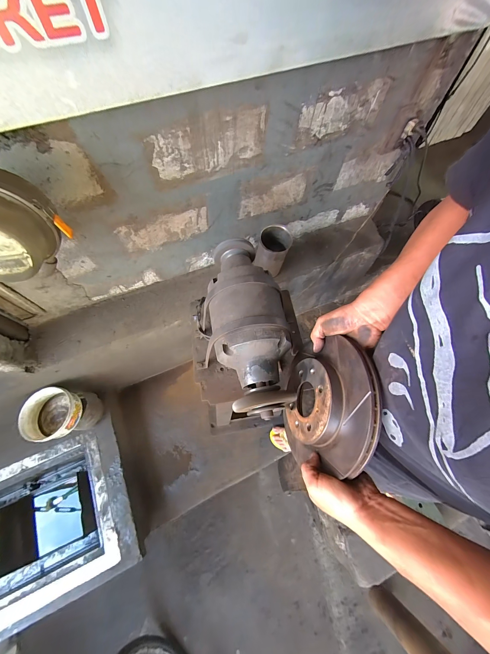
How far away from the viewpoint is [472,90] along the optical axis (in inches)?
63.34

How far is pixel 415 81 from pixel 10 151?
3.600 ft

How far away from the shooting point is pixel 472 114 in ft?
5.79

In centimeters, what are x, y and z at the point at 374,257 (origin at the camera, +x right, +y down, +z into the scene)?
(67.3, -35.9, 125.4)

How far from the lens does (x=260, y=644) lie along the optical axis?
1493 millimetres

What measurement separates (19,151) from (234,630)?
2.51 metres

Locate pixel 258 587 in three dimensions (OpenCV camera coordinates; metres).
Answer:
(0.091, 1.737, 1.610)

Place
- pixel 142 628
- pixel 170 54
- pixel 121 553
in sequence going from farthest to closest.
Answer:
pixel 142 628 > pixel 121 553 > pixel 170 54

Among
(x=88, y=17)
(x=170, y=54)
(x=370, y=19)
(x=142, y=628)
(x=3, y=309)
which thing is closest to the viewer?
(x=88, y=17)

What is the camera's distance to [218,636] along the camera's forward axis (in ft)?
4.90

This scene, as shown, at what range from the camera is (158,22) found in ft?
1.32

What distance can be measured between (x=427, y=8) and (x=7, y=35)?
2.787 ft

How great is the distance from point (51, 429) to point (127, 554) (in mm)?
575

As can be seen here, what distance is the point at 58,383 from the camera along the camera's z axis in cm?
99.1

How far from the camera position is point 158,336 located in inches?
40.44

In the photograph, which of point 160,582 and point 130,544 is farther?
point 160,582

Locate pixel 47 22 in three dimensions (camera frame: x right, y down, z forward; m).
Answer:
(-0.287, -0.442, 0.351)

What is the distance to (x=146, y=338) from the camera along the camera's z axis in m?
1.00

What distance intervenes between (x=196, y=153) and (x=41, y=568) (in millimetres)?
1797

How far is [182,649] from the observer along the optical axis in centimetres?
143.9

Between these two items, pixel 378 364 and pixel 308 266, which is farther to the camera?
pixel 308 266

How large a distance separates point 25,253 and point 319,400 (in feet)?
1.88
